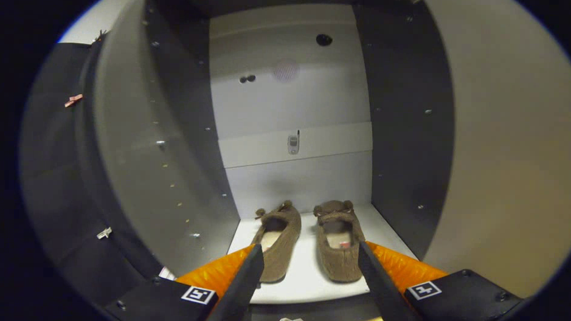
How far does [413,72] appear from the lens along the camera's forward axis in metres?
0.209

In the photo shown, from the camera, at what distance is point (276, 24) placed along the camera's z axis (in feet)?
1.175

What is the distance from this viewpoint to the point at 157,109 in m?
0.213

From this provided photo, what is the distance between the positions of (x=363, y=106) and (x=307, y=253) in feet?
1.210

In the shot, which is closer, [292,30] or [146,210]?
[146,210]

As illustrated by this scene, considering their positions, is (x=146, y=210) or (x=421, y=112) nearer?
(x=146, y=210)

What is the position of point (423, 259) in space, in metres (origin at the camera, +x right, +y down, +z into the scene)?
(0.214, 0.183, 0.223)

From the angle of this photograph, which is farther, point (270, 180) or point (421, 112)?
point (270, 180)

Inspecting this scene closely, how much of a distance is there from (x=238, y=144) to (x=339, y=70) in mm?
290

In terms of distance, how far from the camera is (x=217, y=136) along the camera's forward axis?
423 millimetres

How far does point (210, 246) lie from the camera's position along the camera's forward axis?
0.292 meters

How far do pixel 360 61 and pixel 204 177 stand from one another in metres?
0.426

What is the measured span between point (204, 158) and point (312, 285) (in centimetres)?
31.1

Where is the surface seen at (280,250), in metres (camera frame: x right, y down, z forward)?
(-0.012, 0.154, 0.270)

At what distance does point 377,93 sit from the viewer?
0.349 m

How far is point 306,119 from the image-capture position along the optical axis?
0.415 meters

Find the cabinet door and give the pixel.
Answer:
[519,137]

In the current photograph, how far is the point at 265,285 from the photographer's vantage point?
0.256 meters
